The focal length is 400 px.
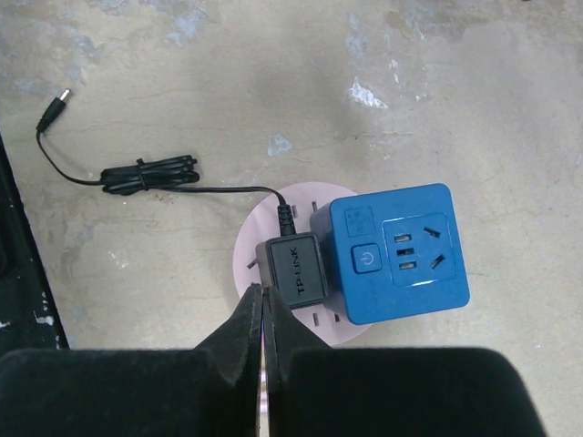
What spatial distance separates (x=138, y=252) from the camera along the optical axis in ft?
0.861

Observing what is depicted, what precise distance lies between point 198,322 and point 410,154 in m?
0.187

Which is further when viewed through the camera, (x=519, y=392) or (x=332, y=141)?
(x=332, y=141)

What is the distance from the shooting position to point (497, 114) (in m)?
0.291

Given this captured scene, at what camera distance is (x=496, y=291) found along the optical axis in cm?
27.7

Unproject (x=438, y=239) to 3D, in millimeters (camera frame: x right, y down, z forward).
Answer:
(68, 10, 187)

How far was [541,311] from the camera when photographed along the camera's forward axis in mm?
278

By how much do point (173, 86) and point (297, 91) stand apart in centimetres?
8.8

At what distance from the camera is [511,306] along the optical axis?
0.908 feet

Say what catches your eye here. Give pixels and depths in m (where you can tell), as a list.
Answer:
- worktop [466,91]: 0.291 m
- black plug [293,270]: 0.189 m
- pink round disc [257,238]
- blue plastic cube socket [389,255]: 0.184 m

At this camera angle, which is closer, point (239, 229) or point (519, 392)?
point (519, 392)

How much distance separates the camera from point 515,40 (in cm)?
29.7

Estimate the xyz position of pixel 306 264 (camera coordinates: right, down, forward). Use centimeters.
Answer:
(0.7, 2.2, 19.0)

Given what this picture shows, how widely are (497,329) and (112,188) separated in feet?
0.913

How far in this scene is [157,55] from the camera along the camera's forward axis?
0.909 feet

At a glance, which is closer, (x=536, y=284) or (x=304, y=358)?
(x=304, y=358)

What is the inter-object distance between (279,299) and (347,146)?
181 mm

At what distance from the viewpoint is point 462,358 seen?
0.035 metres
